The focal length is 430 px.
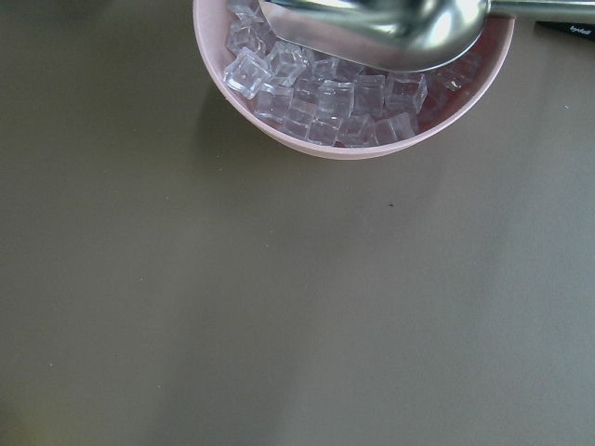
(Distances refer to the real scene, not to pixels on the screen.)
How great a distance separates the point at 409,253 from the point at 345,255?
5.0cm

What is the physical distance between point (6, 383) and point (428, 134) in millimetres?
360

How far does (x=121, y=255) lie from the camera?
1.129 ft

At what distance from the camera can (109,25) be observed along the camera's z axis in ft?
1.24

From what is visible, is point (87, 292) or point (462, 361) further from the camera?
point (87, 292)

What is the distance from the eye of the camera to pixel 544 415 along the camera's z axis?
31.1 centimetres

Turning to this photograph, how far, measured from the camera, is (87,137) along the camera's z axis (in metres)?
0.36

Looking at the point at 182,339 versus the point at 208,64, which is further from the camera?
the point at 182,339

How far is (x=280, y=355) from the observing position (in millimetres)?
327

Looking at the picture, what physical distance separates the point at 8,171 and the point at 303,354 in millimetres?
287

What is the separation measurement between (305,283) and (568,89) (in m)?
0.27

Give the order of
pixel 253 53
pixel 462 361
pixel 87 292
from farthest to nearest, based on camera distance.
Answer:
pixel 87 292
pixel 462 361
pixel 253 53

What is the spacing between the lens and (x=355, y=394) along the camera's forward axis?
0.32 meters

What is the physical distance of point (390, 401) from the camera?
0.32 metres

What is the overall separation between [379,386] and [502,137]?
0.22m

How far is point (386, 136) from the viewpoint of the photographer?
281mm

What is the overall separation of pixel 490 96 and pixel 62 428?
42.6 centimetres

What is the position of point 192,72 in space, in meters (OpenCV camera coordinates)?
(-0.090, -0.128, 0.367)

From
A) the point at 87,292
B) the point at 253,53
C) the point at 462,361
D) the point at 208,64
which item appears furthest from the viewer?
the point at 87,292

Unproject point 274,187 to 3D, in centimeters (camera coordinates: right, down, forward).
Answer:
(-1.9, -2.8, 34.8)

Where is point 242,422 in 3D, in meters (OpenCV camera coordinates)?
(-0.042, 0.150, 0.320)

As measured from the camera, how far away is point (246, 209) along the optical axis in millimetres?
346

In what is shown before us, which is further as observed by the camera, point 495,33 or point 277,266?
point 277,266
